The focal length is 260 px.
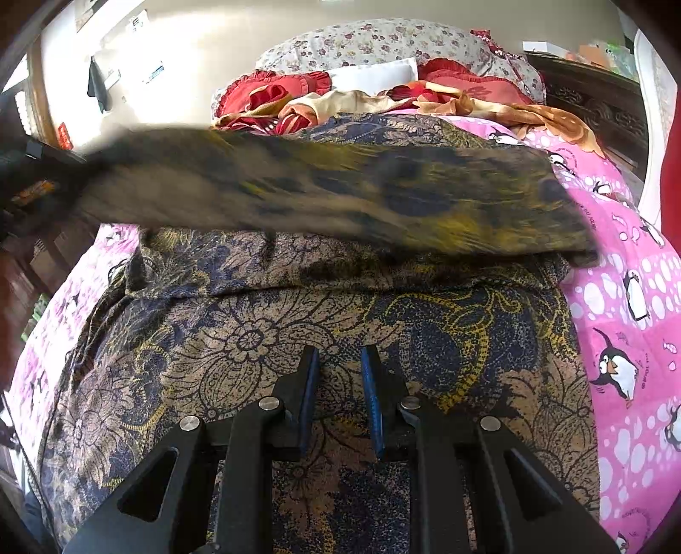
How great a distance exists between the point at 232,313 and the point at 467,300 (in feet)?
0.464

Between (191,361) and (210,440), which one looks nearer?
(210,440)

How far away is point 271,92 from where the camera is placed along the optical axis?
1.188 ft

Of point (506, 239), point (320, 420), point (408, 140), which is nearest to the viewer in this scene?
point (320, 420)

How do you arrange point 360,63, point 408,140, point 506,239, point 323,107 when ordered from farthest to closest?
point 360,63
point 323,107
point 408,140
point 506,239

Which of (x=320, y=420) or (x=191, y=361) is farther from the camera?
(x=191, y=361)

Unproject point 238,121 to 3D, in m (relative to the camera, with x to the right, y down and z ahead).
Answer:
(-0.175, -0.281, 0.358)

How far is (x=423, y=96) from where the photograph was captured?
34.6cm

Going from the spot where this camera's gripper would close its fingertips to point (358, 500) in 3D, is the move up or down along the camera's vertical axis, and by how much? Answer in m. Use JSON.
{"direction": "down", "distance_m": 0.050}

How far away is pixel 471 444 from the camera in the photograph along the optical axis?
61 mm

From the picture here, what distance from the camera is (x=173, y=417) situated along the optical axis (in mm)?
113

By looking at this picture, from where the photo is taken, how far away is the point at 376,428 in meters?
0.073

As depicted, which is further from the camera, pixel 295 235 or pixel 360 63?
pixel 360 63

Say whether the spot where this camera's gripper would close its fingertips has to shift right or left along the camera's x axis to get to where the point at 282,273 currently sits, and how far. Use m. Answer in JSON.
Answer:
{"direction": "left", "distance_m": 0.039}

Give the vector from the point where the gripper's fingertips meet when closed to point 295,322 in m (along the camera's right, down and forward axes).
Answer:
(-0.027, -0.016, 0.014)

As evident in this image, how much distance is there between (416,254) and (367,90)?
717mm

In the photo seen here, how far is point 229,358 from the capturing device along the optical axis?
0.136 m

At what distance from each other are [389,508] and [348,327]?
0.091 m

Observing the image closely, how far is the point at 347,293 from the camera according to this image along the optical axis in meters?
0.148

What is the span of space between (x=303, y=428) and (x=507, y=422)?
85mm

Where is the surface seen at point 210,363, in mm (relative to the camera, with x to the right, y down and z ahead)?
(-77, 45, 135)

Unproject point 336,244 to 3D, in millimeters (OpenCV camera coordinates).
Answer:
(-3, -26, 168)

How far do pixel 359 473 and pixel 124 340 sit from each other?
21.0 centimetres

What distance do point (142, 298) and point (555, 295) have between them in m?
0.318

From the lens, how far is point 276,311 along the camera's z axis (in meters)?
0.151

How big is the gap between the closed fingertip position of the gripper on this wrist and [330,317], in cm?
2.4

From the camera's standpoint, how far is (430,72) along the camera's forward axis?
0.617 metres
